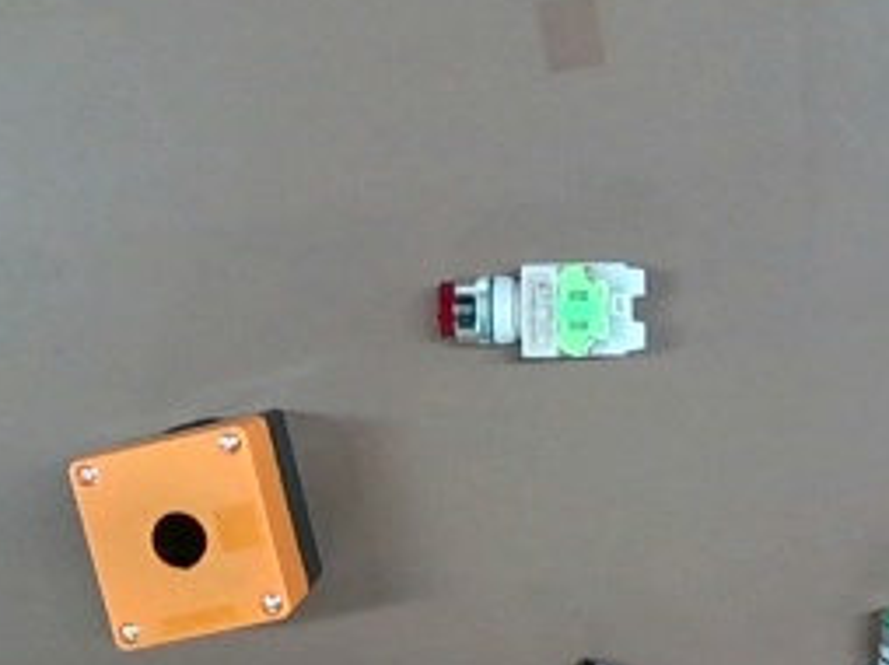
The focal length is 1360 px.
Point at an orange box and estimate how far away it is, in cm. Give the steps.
Location: (194, 516)
Endpoints: (92, 558), (303, 506)
Size in pixels = √((303 - 92)² + (558 - 506)²) = 217 px
True size ≈ 8.3 cm
Distance = focal length · true size / size in pixels = 1360 · 8.3 / 217 = 52.0 cm
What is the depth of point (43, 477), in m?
0.580
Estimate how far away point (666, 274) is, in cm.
55.7
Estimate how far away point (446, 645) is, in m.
0.584
